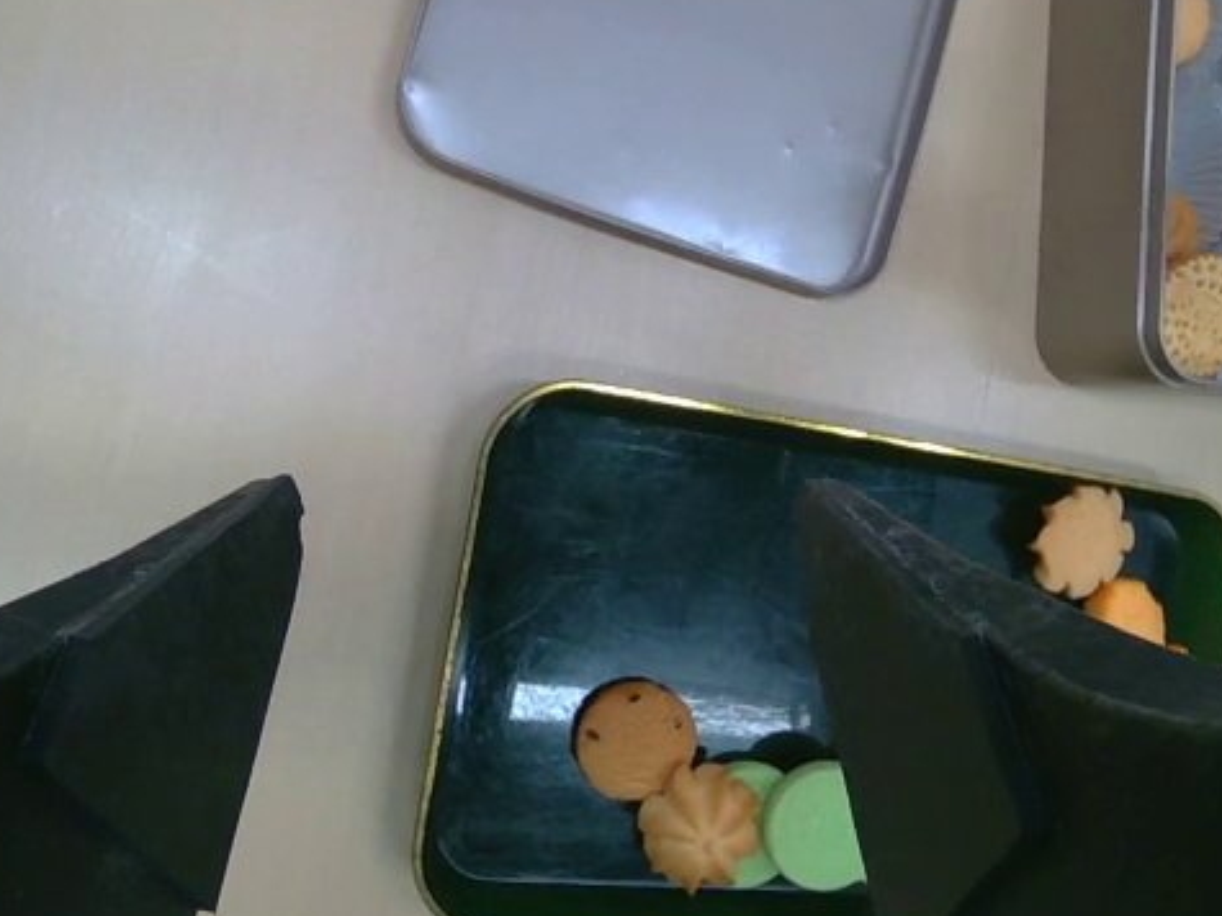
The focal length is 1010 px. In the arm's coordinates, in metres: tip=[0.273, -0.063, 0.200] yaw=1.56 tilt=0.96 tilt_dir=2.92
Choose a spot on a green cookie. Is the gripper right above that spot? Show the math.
Green cookie: pixel (811, 837)
Spot straight below the gripper: (409, 461)
Gap right in the picture ≈ 0.136 m
Gap up in the picture ≈ -0.133 m
Picture right, in the arm's axes = (cos(yaw), sin(yaw)) = (cos(1.56), sin(1.56)) = (0.011, 1.000)
Picture up, in the arm's axes = (-sin(yaw), cos(yaw)) = (-1.000, 0.011)
Move = gap right × picture right + gap up × picture up = 0.136 × (0.011, 1.000) + (-0.133) × (-1.000, 0.011) = (0.134, 0.135) m
Goal = tip + move = (0.273, -0.063) + (0.134, 0.135) = (0.407, 0.072) m
Distance to move = √(0.134² + 0.135²) = 0.190 m
Lined up (within 0.02 m)? 0.190 ≥ 0.02, so no
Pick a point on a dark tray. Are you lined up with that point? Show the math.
Dark tray: pixel (634, 518)
Spot straight below the gripper: (409, 461)
Gap right in the picture ≈ 0.077 m
Gap up in the picture ≈ -0.021 m
Picture right, in the arm's axes = (cos(yaw), sin(yaw)) = (cos(1.56), sin(1.56)) = (0.011, 1.000)
Picture up, in the arm's axes = (-sin(yaw), cos(yaw)) = (-1.000, 0.011)
Move = gap right × picture right + gap up × picture up = 0.077 × (0.011, 1.000) + (-0.021) × (-1.000, 0.011) = (0.022, 0.077) m
Goal = tip + move = (0.273, -0.063) + (0.022, 0.077) = (0.295, 0.014) m
Distance to move = √(0.022² + 0.077²) = 0.080 m
Lined up (within 0.02 m)? 0.080 ≥ 0.02, so no
